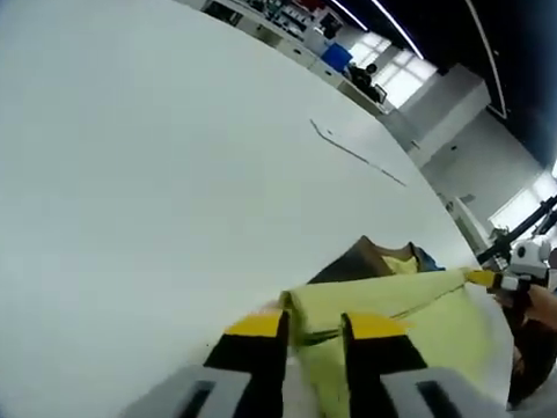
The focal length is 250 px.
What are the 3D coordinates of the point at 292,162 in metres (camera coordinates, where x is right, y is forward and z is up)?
(0.015, 0.265, 0.051)

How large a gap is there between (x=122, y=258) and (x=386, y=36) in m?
7.318

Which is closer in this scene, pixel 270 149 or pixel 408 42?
pixel 270 149

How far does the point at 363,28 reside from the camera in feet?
17.683

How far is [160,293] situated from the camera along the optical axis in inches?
4.15

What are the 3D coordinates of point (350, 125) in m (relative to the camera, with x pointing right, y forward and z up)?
(0.175, 0.568, 0.211)

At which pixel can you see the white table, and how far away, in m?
[139,170], 0.143 m

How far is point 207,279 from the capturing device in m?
0.126

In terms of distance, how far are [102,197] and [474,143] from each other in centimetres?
533.9

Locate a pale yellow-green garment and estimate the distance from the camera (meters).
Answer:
(418, 303), 0.200 meters

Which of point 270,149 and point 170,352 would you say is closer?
point 170,352

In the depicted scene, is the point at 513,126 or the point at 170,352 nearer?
the point at 170,352

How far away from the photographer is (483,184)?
332.6cm

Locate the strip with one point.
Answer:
[352, 153]

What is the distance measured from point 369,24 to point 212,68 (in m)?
7.237

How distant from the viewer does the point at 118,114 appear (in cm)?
15.6

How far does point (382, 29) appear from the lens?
4.798 m

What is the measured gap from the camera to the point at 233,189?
184 millimetres

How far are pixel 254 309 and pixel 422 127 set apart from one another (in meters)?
4.433

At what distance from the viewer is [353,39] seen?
5675mm
